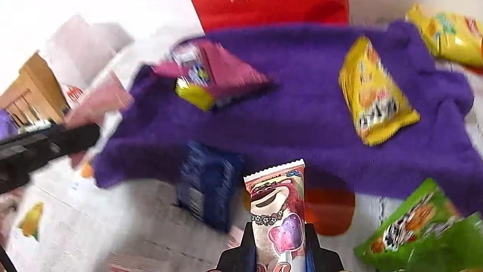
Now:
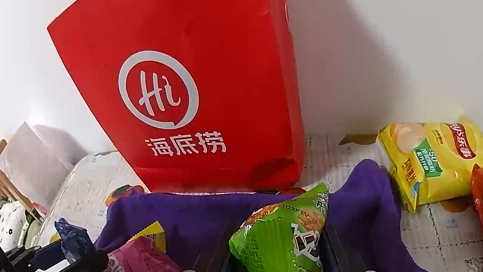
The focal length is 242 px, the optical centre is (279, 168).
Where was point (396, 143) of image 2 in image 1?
[421, 13]
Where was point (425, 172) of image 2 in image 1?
[444, 29]
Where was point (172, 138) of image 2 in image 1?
out of view
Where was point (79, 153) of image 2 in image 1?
[124, 43]
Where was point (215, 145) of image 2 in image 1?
out of view
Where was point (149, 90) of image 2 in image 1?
out of view
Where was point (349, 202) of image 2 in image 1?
[387, 35]
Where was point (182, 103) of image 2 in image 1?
out of view
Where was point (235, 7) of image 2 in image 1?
out of view
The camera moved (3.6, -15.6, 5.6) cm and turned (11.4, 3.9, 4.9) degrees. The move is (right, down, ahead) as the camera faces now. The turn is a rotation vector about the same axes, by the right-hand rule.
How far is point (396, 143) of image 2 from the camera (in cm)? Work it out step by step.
In image 1: (421, 13)
Lens distortion: too large to triangulate
Estimated depth ~ 25.2 cm
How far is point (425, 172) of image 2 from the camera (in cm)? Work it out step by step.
In image 1: (444, 29)
Lens distortion: too large to triangulate
Estimated depth ~ 21.4 cm
